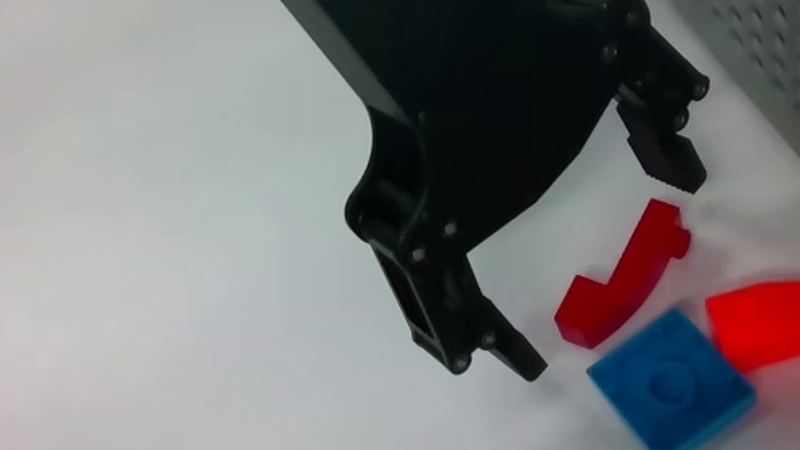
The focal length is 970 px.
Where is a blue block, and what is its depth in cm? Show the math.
Pixel: (669, 383)
Opposite edges: (627, 422), (716, 352)
Span in the image = √((716 - 627)² + (422 - 352)²) = 113 px
True span ≈ 3.0 cm
Distance from the camera = focal length · true span / span in the image = 970 · 3.0 / 113 = 25.8 cm
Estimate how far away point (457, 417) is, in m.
0.289
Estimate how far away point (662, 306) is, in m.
0.286
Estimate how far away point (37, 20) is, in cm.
46.7
